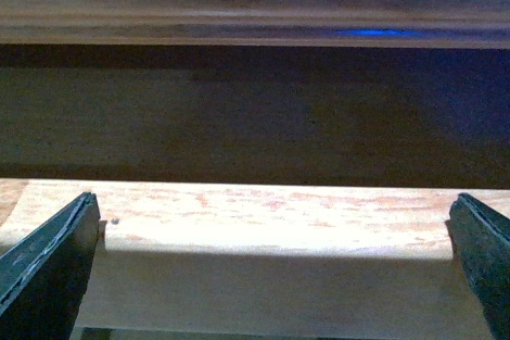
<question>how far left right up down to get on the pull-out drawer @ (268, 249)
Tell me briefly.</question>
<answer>The move is 0mm left and 9mm down.</answer>
